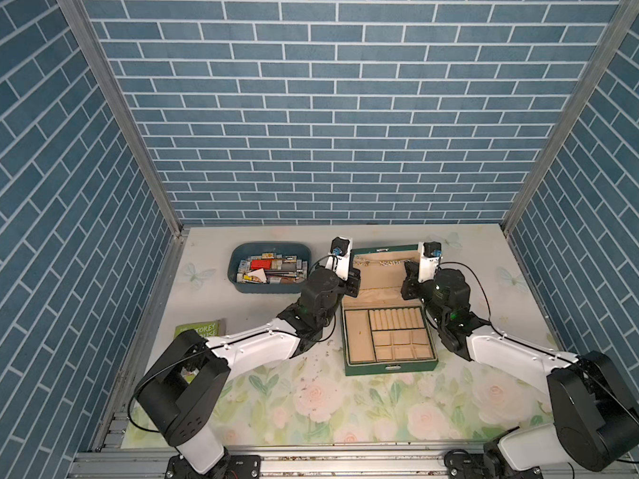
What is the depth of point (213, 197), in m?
1.178
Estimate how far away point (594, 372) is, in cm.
48.6
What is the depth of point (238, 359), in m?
0.504
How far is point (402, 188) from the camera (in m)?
1.135
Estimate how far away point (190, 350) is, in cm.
47.5
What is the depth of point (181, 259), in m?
1.142
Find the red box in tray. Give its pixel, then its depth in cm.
(255, 264), 111.0 cm
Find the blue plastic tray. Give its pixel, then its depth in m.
(266, 267), 1.092 m
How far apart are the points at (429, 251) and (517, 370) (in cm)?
28.7
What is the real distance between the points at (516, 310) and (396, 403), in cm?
47.5
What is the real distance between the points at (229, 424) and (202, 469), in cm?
20.7
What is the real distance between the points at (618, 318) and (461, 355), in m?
0.440
